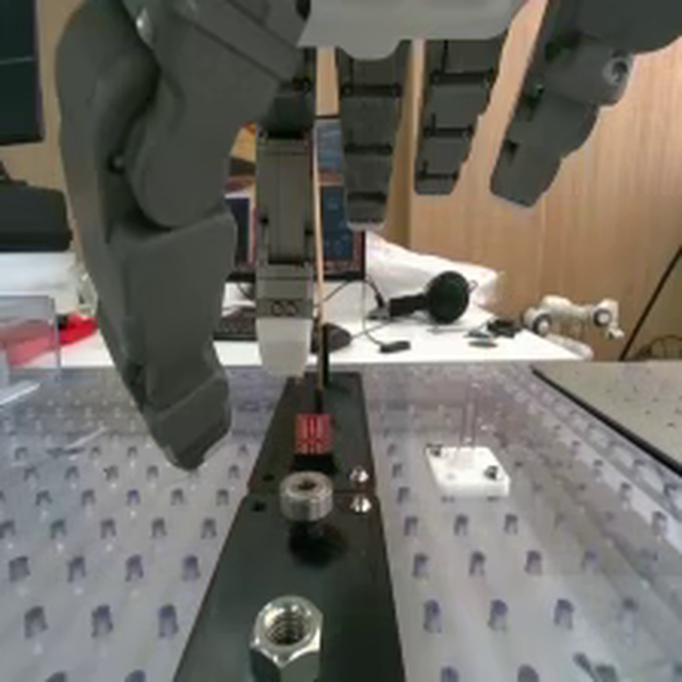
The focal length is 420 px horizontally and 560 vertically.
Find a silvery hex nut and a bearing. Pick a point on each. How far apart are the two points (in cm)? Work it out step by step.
Silvery hex nut: at (287, 634), depth ~ 11.9 cm
Bearing: at (309, 497), depth ~ 17.6 cm
Offset in the image plane ~ 1.4 cm
Depth offset = 17.6 - 11.9 = 5.7 cm
Straight-line distance = sqrt(offset in the image plane**2 + depth offset**2) = sqrt(1.4**2 + 5.7**2) = 5.9 cm
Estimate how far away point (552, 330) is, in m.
2.67
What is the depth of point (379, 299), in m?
1.16
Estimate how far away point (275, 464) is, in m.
0.24
